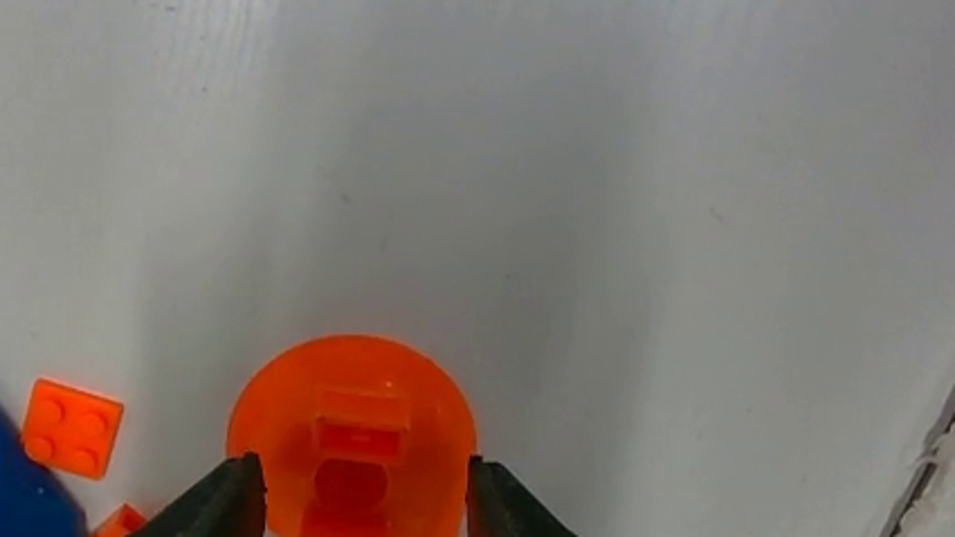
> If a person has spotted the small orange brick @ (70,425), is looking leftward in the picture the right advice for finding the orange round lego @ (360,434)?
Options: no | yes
no
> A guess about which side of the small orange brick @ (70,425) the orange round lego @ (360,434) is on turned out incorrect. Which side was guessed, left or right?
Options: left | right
left
